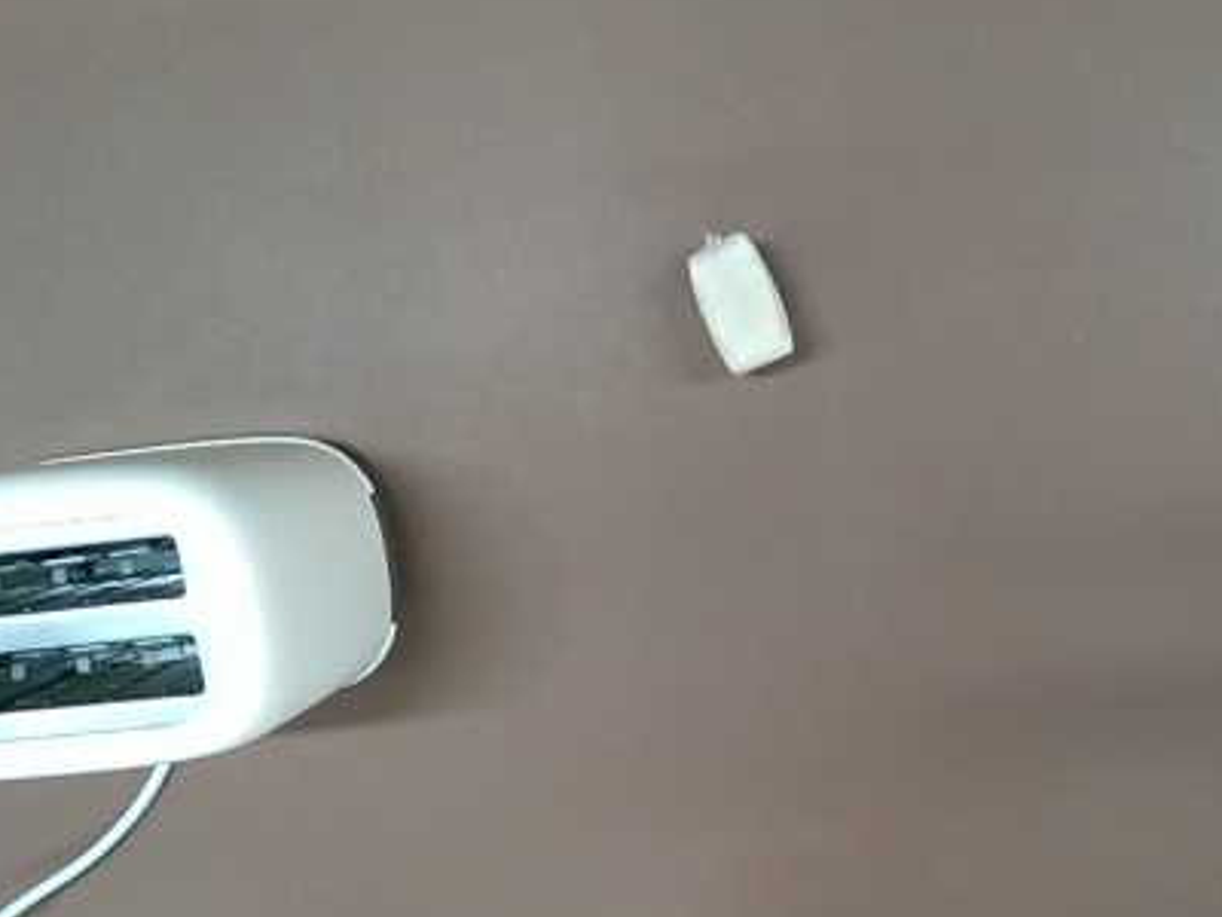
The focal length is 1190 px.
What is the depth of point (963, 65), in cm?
58.2
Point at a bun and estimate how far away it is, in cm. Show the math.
Location: (740, 301)
Opposite edges: (706, 237), (769, 362)
Span in pixels = √((769 - 706)² + (362 - 237)²) = 140 px
Real span ≈ 6.9 cm
Depth = focal length × real span / span in pixels = 1190 × 6.9 / 140 = 58.6 cm
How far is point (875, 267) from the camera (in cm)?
60.2
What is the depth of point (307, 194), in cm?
60.6
